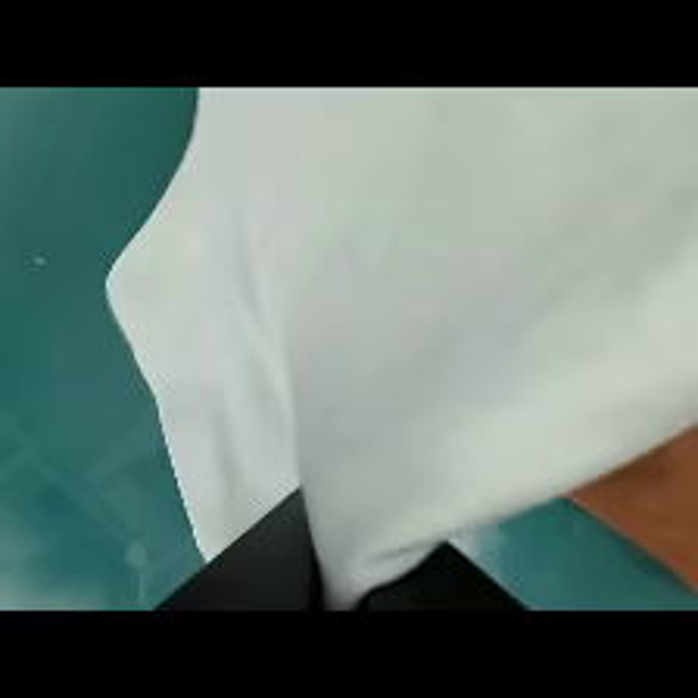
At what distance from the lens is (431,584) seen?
0.370 ft
